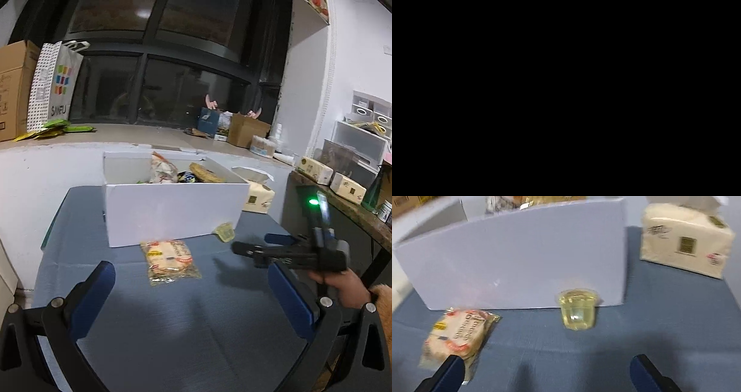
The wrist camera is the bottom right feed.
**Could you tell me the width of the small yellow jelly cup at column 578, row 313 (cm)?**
3.6cm

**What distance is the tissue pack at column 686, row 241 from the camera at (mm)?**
204mm

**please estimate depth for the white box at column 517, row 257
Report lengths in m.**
0.188m

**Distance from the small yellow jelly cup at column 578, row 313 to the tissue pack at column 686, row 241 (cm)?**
17.6cm

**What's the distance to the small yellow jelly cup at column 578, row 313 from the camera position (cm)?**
19.5cm

